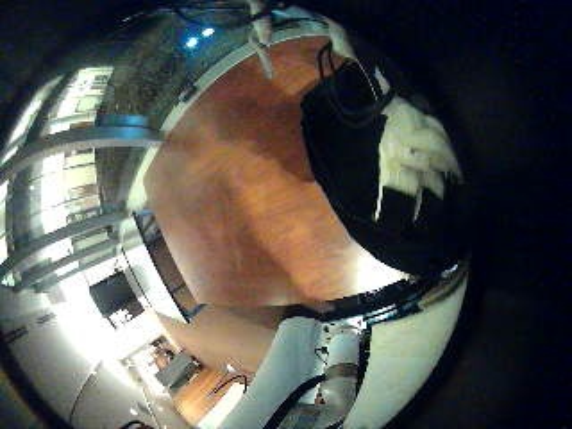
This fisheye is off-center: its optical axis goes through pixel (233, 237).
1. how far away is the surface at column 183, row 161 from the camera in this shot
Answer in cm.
approx. 34 cm
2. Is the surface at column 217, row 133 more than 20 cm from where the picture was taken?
yes
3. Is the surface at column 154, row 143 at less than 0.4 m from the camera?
no
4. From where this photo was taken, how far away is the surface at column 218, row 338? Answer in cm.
approx. 226 cm
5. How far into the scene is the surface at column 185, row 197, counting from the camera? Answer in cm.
approx. 38 cm
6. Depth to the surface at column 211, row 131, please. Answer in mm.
approx. 266 mm
